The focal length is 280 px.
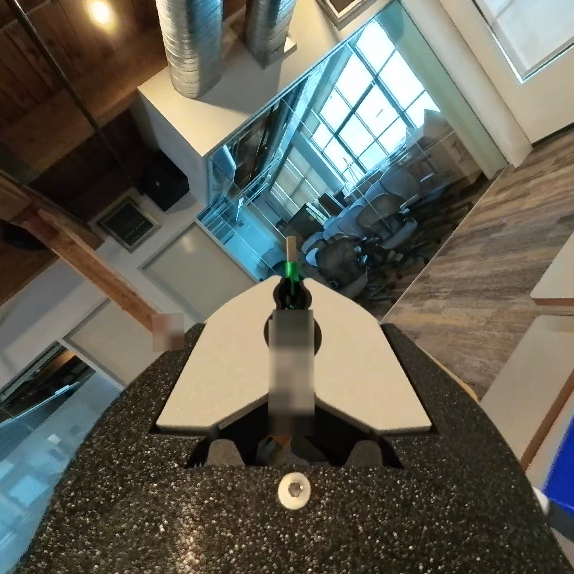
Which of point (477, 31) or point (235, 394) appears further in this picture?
point (477, 31)

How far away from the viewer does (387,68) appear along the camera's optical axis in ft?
13.859

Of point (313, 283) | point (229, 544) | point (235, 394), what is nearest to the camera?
point (229, 544)

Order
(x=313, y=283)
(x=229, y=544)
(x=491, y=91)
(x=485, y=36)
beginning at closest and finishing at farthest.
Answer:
1. (x=229, y=544)
2. (x=313, y=283)
3. (x=485, y=36)
4. (x=491, y=91)

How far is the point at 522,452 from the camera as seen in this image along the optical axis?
60.8 centimetres

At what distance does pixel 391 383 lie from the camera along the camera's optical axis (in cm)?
7.1

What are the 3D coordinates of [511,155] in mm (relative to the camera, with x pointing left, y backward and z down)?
(-2814, -3437, -1630)

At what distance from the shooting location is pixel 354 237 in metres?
4.011

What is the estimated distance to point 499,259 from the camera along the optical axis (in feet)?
7.604

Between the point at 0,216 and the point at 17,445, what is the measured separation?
114.62 inches

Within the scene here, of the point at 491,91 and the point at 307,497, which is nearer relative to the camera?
the point at 307,497

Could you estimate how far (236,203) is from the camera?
13.746ft

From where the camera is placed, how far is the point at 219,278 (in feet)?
12.858

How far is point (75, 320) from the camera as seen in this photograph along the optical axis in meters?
3.391

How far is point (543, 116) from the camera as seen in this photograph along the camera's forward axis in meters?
3.225

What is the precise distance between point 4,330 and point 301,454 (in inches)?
145.25

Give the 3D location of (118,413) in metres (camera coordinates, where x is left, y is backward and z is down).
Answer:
(0.040, -0.065, 0.030)

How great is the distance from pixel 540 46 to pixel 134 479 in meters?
4.708

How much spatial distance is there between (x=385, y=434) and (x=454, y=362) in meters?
2.152

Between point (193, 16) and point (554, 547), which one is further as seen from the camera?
point (193, 16)

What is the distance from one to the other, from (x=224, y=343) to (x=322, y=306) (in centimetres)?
3.9

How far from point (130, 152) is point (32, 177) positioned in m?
1.486

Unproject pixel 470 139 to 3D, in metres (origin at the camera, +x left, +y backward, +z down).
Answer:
(-2.411, -3.627, -1.915)
